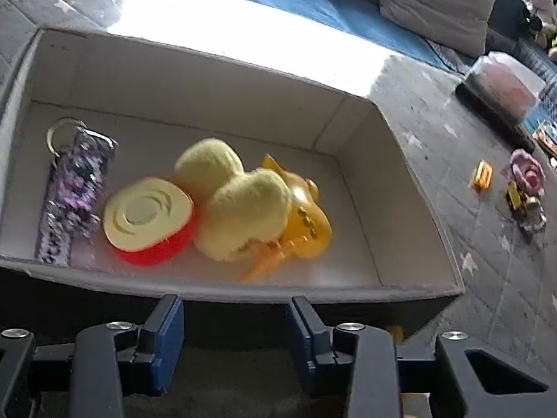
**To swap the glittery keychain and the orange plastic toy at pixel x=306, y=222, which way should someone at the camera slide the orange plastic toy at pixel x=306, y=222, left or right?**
Left.

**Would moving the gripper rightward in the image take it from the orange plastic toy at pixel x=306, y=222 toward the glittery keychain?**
No.

